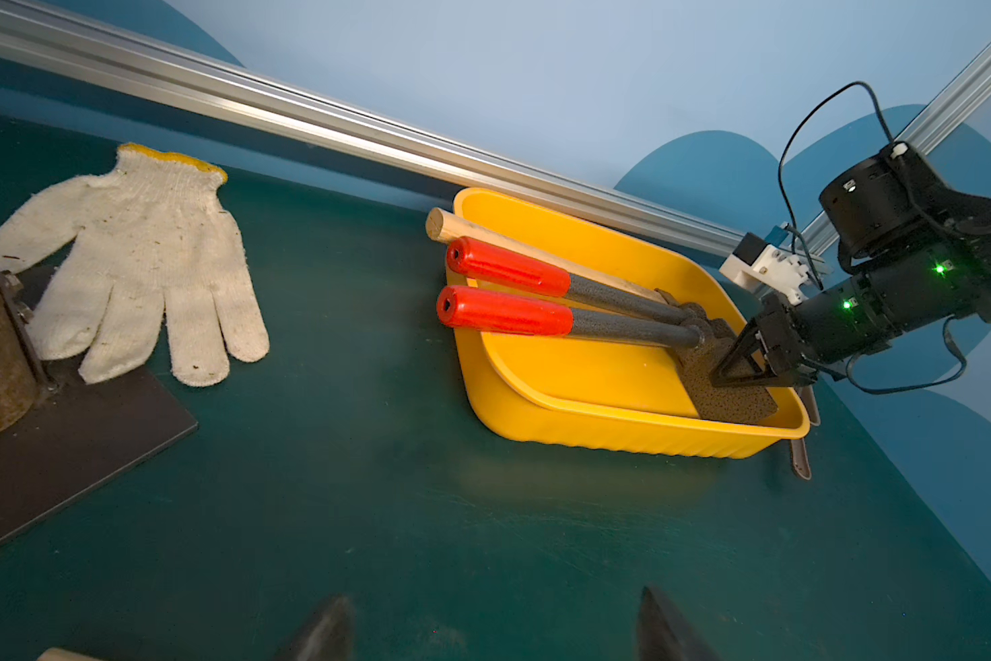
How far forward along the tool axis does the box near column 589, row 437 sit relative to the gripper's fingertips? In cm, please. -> Estimated 21.1 cm.
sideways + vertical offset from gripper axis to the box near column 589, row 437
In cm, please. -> The gripper should go 7.3 cm to the right and 12.8 cm down.
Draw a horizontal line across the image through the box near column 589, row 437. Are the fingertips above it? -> No.
